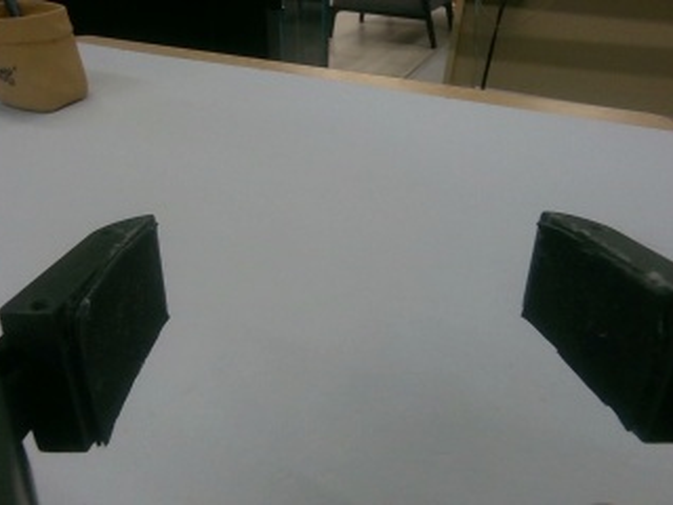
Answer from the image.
Looking through the camera, the tan pouch-shaped holder at (30, 51) is about 14.2 in away.
The surface at (373, 102) is more remote from the camera than the surface at (556, 182) by 4.5 in.
The straight-line distance between the surface at (331, 87) and the tan pouch-shaped holder at (30, 51) is 10.3 in.
The range from the camera to the surface at (312, 146) is 13.6 in.
In this image, the depth of the surface at (106, 266) is roughly 3.0 in.
Between the surface at (577, 280) and the surface at (312, 146), the distance is 10.9 in.
